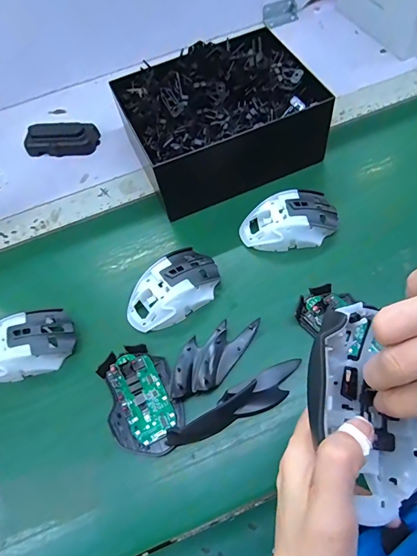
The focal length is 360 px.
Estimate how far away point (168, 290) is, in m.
0.397
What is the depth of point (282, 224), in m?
0.425
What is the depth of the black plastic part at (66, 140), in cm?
54.6
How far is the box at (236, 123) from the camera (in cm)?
48.3
